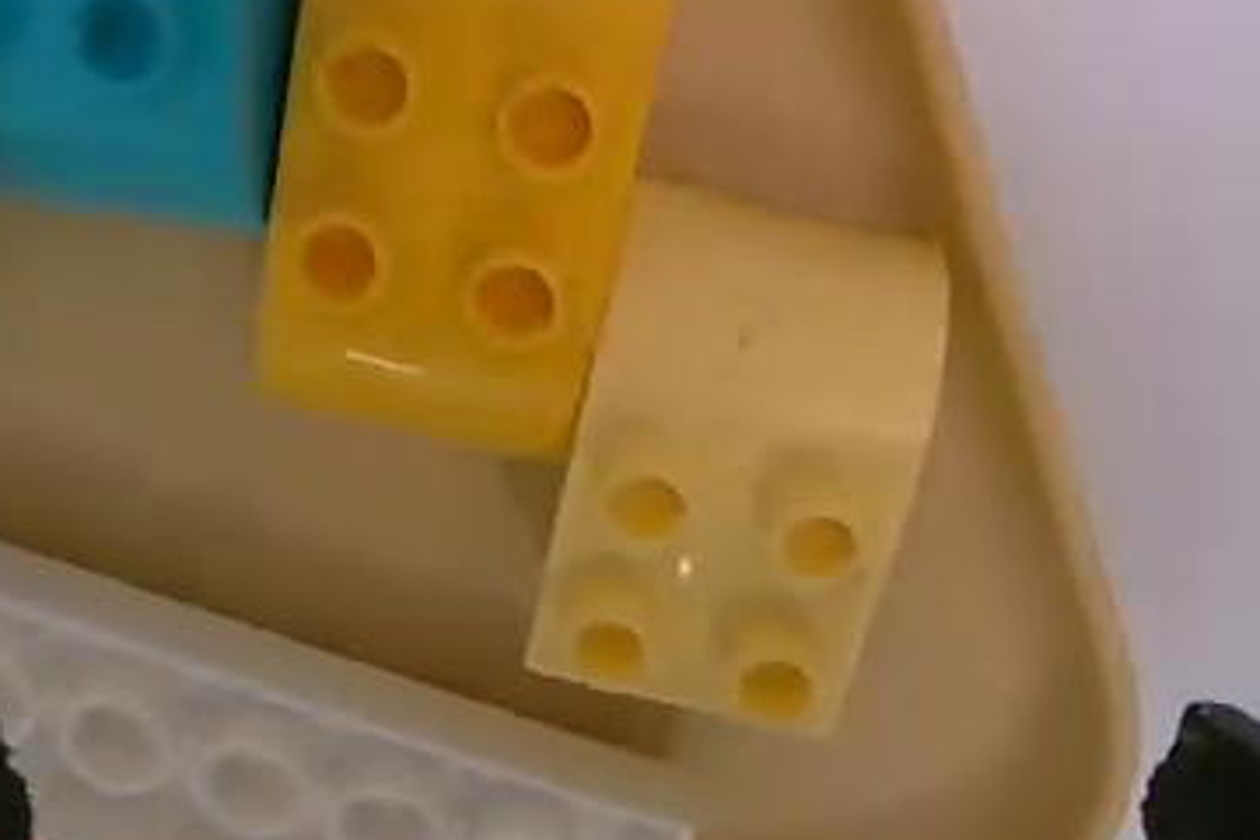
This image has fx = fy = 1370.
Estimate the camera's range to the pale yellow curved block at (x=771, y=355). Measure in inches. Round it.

About 5 inches from the camera.

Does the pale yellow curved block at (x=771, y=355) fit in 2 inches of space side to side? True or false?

true

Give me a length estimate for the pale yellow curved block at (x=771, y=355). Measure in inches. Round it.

around 2 inches

